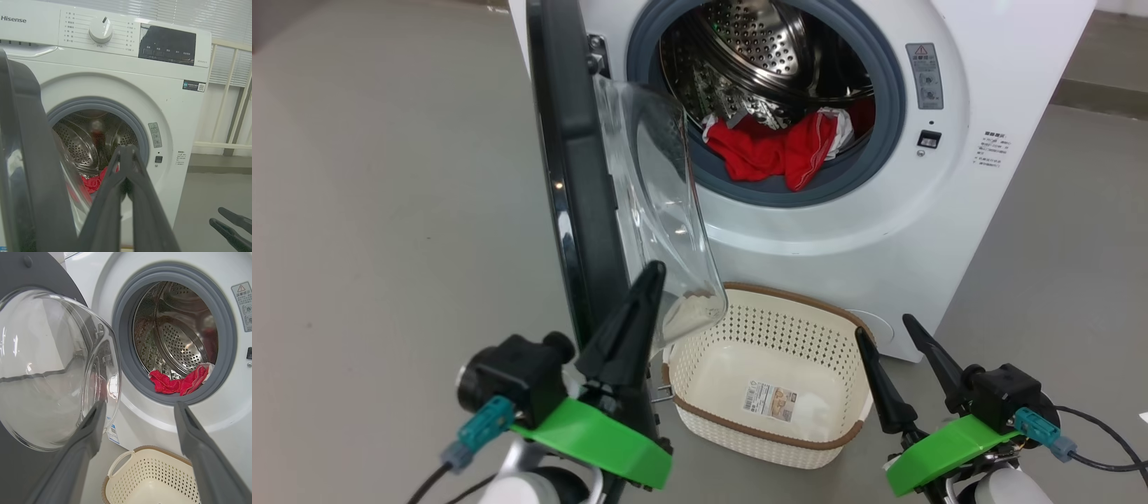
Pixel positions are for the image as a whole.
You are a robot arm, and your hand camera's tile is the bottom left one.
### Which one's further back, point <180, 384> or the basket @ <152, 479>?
The basket @ <152, 479>, it's more distant.

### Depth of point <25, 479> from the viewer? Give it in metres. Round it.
Close to 0.24 metres.

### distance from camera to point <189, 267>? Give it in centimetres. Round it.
Estimated at 31 centimetres.

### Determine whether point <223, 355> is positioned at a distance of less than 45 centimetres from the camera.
Yes

